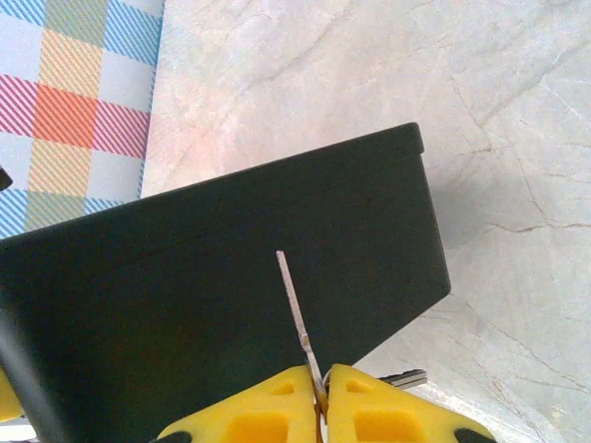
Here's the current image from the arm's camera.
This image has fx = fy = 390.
Give a pixel on a black box, and its distance along the optical axis in centimetres. Answer "none" if you can't see it.
Answer:
[229, 300], 12.5 cm
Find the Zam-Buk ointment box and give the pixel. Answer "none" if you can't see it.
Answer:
none
